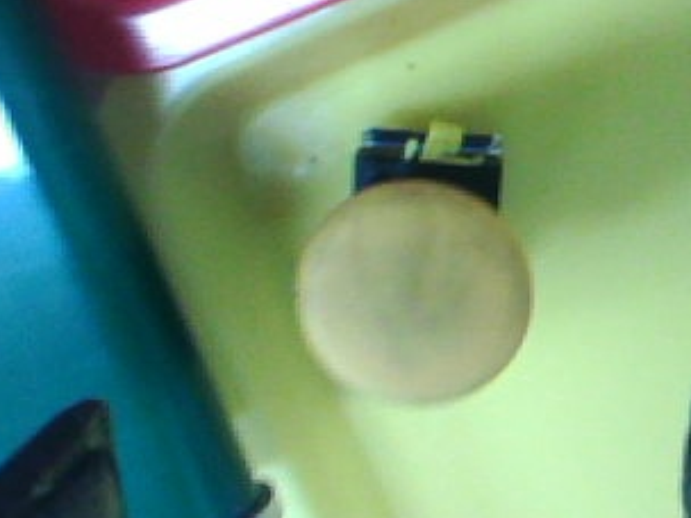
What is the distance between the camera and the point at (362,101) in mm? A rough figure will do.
244 millimetres
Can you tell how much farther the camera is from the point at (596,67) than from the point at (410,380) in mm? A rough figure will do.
59 millimetres
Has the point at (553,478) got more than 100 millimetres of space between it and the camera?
Yes
